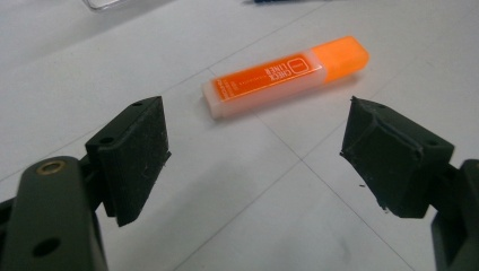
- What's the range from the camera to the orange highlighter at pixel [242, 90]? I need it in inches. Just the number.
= 5.9
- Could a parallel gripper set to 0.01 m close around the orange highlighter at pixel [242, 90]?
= no
